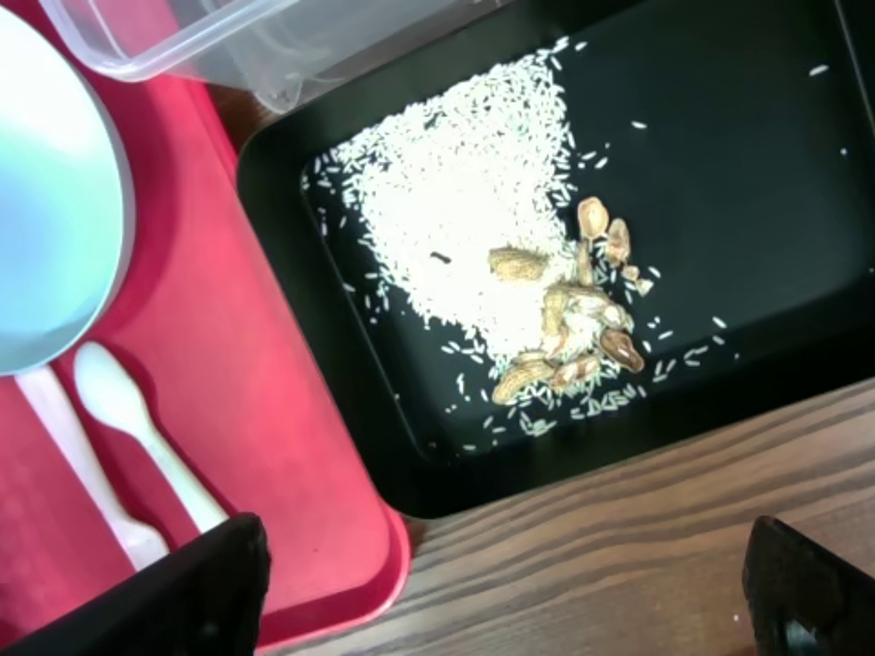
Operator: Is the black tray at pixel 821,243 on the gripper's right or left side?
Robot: right
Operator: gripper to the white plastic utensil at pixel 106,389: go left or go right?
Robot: left
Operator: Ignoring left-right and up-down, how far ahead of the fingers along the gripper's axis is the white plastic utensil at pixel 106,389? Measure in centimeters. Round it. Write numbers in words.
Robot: nineteen centimetres
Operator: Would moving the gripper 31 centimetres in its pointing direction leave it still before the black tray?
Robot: no
